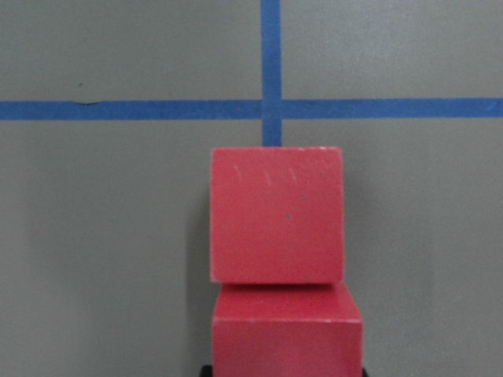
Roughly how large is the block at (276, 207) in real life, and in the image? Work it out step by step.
Physical span ≈ 5.0 cm
Edge pixels: (276, 147), (277, 282)
Apparent span = √((277 - 276)² + (282 - 147)²) = 135 px
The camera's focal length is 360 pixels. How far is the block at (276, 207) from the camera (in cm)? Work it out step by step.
Distance = focal length · physical span / apparent span = 360 · 5.0 / 135 = 13.3 cm
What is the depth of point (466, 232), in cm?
18.2
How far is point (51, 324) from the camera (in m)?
0.188
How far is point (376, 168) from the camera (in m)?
0.184
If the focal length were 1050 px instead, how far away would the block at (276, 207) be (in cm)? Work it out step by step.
Distance = focal length · physical span / apparent span = 1050 · 5.0 / 135 = 38.9 cm
